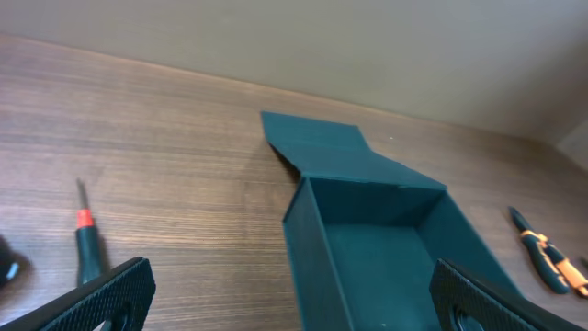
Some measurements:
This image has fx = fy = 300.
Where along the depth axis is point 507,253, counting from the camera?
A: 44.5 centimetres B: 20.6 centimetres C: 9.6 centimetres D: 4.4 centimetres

A

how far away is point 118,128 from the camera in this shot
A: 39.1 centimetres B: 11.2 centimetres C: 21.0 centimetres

A

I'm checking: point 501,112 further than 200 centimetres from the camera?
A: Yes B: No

B

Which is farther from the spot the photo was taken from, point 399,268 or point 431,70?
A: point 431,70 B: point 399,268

A

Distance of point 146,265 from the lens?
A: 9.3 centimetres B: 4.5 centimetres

A

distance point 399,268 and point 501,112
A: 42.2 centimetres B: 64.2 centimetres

B

